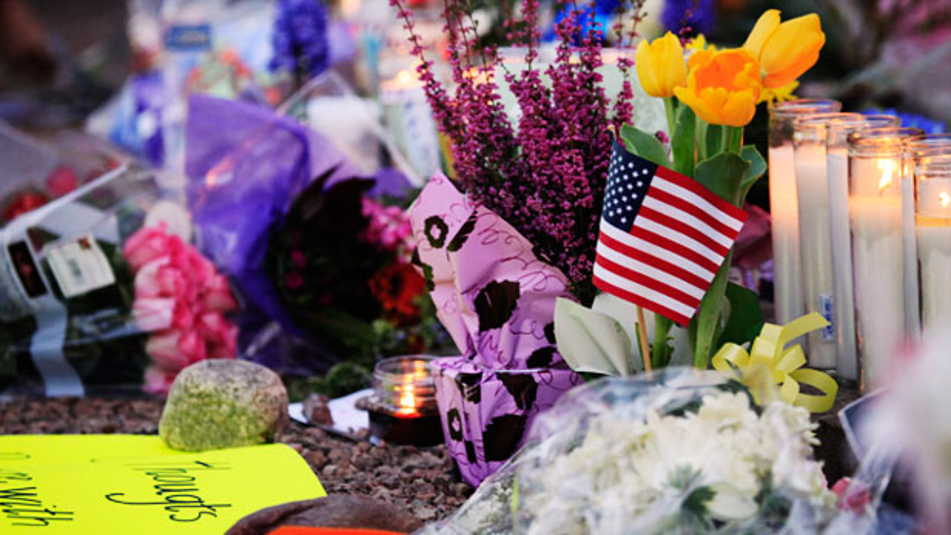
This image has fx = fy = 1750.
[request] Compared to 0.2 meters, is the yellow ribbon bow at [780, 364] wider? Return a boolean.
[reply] False
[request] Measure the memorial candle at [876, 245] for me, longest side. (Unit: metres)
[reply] 0.19 meters.
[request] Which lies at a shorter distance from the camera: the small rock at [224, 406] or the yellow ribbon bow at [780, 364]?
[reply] The yellow ribbon bow.
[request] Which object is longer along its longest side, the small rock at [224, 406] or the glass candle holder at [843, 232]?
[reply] The glass candle holder.
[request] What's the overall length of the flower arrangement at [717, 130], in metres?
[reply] 0.26 meters.
